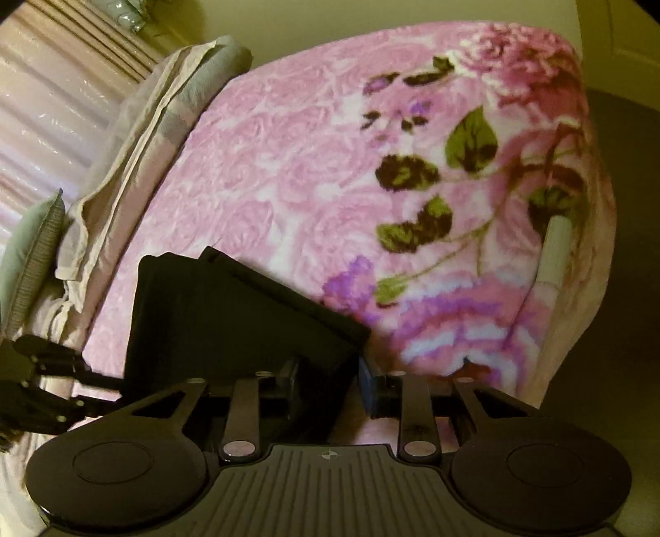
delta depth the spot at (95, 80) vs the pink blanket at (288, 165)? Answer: about 0.645 m
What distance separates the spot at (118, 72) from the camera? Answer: about 1.065 m
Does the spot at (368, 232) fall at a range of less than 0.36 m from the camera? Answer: yes
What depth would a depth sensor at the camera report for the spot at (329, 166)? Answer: about 0.312 m
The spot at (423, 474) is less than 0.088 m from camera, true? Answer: yes
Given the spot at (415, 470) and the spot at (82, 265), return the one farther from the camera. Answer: the spot at (82, 265)
